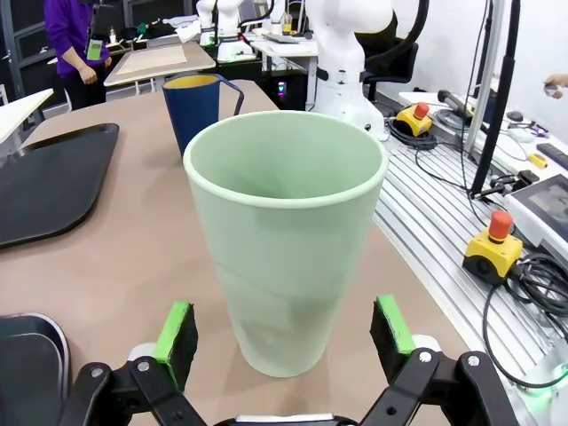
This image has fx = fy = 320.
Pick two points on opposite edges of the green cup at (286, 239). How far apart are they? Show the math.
Actual span: about 7.2 cm
Endpoints: (214, 261), (372, 214)
Span in the image = sqrt((372 - 214)^2 + (261 - 214)^2) = 165 px
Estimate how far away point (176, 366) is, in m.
0.10
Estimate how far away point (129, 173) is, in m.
0.42
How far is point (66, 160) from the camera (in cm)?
46.4
